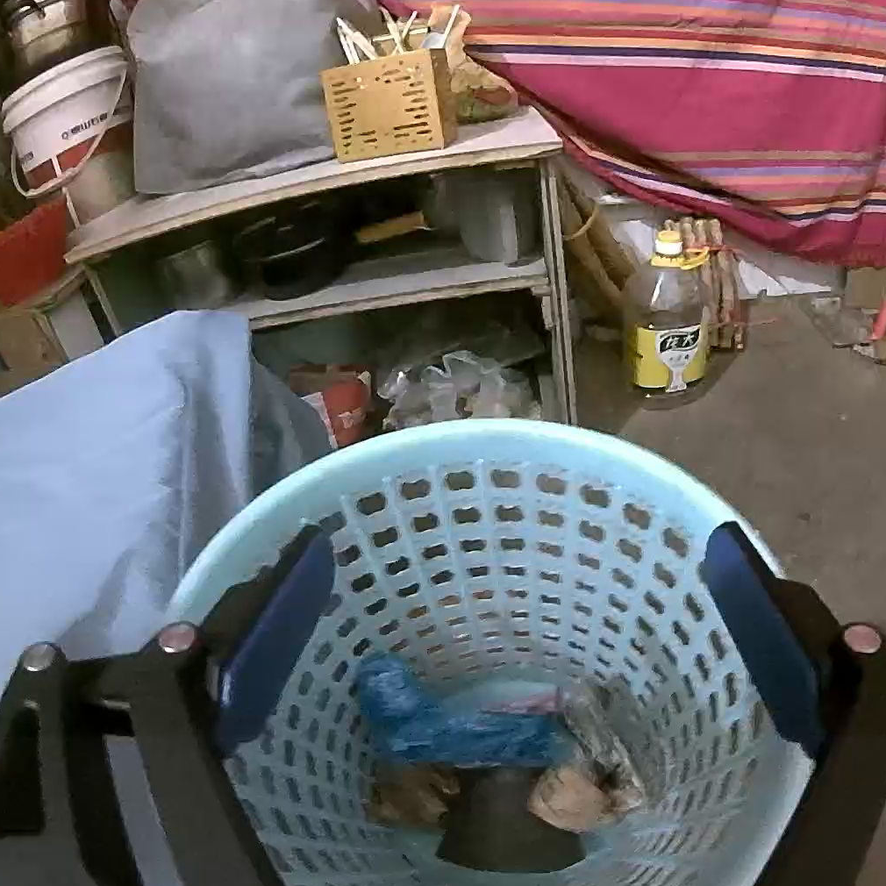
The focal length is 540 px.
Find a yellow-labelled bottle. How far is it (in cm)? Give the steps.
Location: (663, 303)
Opposite edges: (625, 318), (705, 316)
Apparent size = √((705 − 625)² + (318 − 316)²) = 80 px
Real size ≈ 15.3 cm
Distance = focal length × real size / apparent size = 540 × 15.3 / 80 = 103.3 cm
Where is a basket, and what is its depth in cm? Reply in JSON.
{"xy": [526, 553], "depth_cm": 29.6}
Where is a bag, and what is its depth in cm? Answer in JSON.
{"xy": [234, 53], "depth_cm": 58.7}
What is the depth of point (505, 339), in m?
1.00
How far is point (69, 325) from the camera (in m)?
0.62
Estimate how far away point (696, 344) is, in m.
0.97
